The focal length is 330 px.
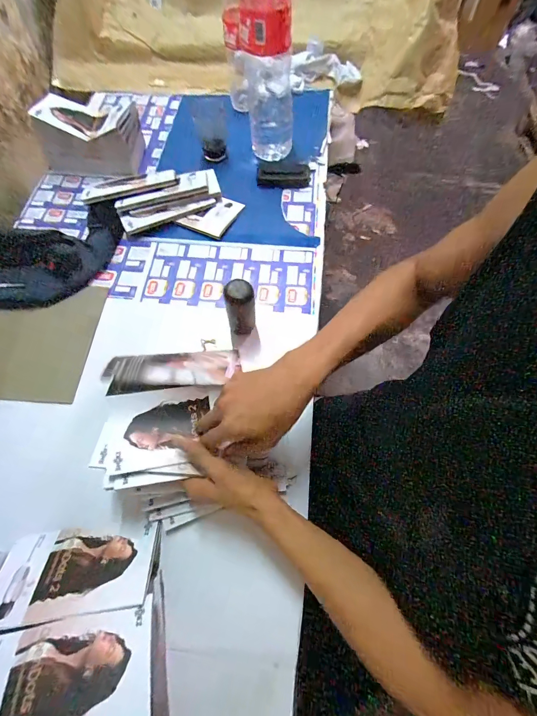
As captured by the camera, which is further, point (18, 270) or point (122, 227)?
point (122, 227)

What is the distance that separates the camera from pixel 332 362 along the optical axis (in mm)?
360

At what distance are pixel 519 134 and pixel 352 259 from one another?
129.8 cm

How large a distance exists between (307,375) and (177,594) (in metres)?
0.30

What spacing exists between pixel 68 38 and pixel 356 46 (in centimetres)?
68.1

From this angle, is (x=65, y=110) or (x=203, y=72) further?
(x=203, y=72)

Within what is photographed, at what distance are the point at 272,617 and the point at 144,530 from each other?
181 mm

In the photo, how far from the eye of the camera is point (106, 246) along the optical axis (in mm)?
606

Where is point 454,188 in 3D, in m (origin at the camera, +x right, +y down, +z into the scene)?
(0.936, -0.850, 1.664)

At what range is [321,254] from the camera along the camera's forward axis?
0.60 metres

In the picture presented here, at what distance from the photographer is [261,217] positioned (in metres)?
0.64

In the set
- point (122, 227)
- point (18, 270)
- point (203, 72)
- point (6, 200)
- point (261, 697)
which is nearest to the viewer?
point (261, 697)

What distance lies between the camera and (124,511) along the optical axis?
1.394ft

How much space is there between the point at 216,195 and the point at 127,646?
2.202ft

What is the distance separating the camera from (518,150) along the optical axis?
6.573 feet

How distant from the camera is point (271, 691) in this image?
352mm

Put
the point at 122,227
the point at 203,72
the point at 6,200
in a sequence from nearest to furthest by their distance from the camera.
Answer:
the point at 122,227, the point at 6,200, the point at 203,72

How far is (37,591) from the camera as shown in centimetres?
35.7

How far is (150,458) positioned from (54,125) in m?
0.66

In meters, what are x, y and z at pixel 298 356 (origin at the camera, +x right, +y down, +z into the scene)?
(0.033, -0.001, 0.359)

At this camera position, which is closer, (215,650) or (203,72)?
(215,650)

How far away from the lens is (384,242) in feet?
5.72

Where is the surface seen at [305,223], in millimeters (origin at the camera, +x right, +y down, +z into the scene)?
(70, -256, 633)
